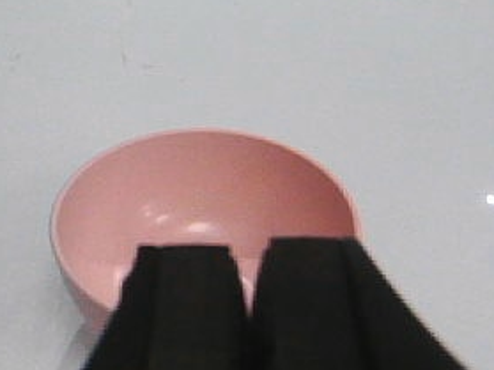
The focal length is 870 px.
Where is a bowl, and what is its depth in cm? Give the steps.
Location: (197, 195)
Edge pixels: (52, 245), (347, 194)
Apparent size = √((347 − 52)² + (245 − 194)²) = 299 px
Real size ≈ 13.6 cm
Depth = focal length × real size / apparent size = 870 × 13.6 / 299 = 39.6 cm
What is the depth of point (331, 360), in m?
0.090
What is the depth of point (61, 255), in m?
0.354
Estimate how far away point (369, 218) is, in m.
0.476
